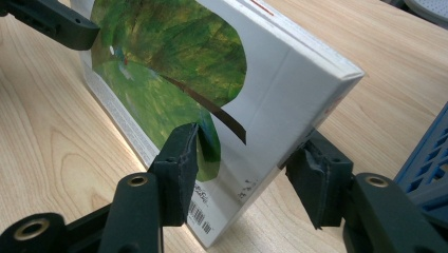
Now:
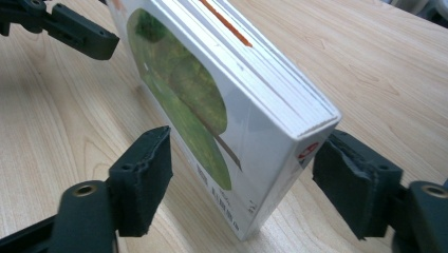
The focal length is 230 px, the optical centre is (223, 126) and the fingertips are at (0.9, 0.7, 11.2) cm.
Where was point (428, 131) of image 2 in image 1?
[395, 109]
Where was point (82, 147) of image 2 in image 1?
[49, 137]
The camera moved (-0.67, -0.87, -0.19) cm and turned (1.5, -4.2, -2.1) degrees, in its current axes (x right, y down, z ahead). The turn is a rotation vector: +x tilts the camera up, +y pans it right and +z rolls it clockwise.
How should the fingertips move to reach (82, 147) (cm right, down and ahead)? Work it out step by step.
In image 1: (49, 137)
Lens distortion: small
With the camera's turn undone = (49, 137) rotated by (-1.5, 4.2, 2.1) degrees = (74, 137)
Disparity in y = 137 - 147 = -10 px
Pixels from centre = 137 - 126 = 11 px
Depth = (focal length * move down - pixels from centre * move ahead) / disparity = (230 * (-0.87) - 11 * (-0.19)) / (-10) = (-200.1 - (-2.09)) / (-10) = -198.01 / (-10) = 19.8 cm
Right of the camera = (x - centre x) * depth / focal length = (82 - 223) * 19.8 / 230 = -12.1 cm
Down from the camera = (y - centre y) * depth / focal length = (147 - 126) * 19.8 / 230 = 1.8 cm
Offset = (right, down, depth) - fingertips = (-12.1, 1.8, 19.8) - (0.9, 0.7, 11.2) = (-13.0, 1.1, 8.6) cm
Would the fingertips close on that exact spot? no
